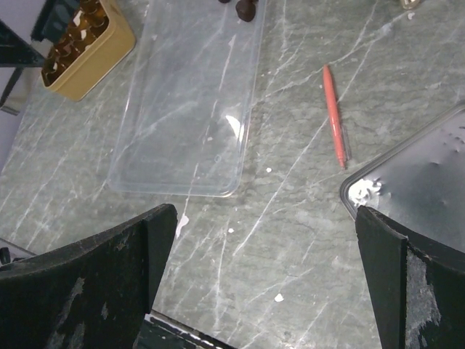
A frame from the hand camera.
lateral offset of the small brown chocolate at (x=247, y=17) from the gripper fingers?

Best guess: 1.7 inches to the left.

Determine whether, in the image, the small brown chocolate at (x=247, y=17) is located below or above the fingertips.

The small brown chocolate at (x=247, y=17) appears above the fingertips in the image.

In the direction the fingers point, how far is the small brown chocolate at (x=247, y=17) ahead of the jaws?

It's 16.7 inches.

